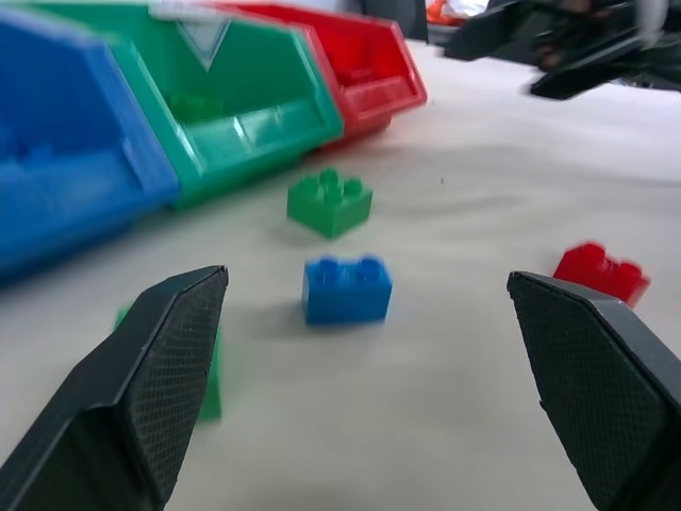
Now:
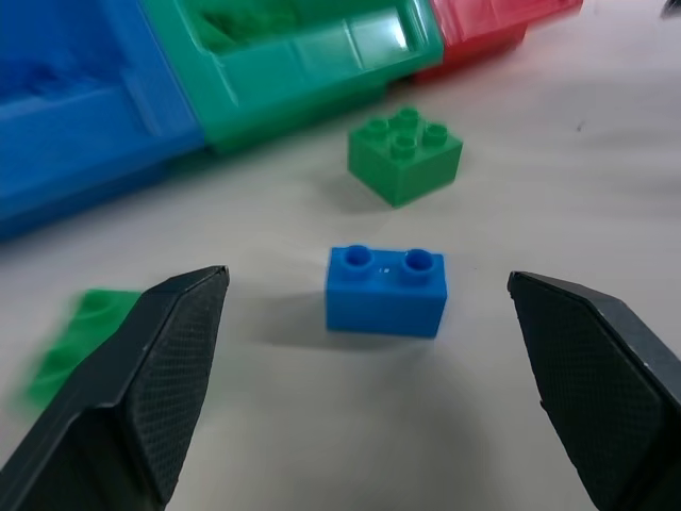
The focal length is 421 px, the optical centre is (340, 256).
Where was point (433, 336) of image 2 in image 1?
[383, 319]
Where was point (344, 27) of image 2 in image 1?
[273, 111]
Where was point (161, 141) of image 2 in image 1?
[149, 193]
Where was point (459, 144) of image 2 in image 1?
[370, 193]
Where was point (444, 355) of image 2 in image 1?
[393, 329]
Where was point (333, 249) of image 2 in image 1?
[306, 261]
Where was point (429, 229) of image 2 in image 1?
[359, 254]
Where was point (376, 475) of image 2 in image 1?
[371, 405]
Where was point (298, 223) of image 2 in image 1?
[258, 257]
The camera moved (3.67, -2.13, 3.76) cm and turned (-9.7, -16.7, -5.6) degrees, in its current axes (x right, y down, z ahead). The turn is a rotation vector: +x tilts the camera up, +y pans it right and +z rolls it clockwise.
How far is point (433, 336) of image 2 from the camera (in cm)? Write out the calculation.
In image 1: (383, 319)
Lens distortion: small
With the camera's turn undone = (383, 319) rotated by (9.7, 16.7, 5.6) degrees = (510, 259)
Parallax in x = 510 − 433 = 77 px
Pixels from centre = 510 − 340 = 170 px
Depth = (focal length × move right − pixels from centre × move ahead) ÷ parallax = (421 × 3.67 − 170 × 3.76) ÷ 77 = (1545.07 − 639.2) ÷ 77 = 905.87 ÷ 77 = 11.8 cm
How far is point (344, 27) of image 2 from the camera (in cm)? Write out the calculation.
In image 1: (273, 111)
Lens distortion: small
With the camera's turn undone = (273, 111) rotated by (9.7, 16.7, 5.6) degrees = (416, 25)
Parallax in x = 416 − 344 = 72 px
Pixels from centre = 416 − 340 = 76 px
Depth = (focal length × move right − pixels from centre × move ahead) ÷ parallax = (421 × 3.67 − 76 × 3.76) ÷ 72 = (1545.07 − 285.76) ÷ 72 = 1259.31 ÷ 72 = 17.5 cm
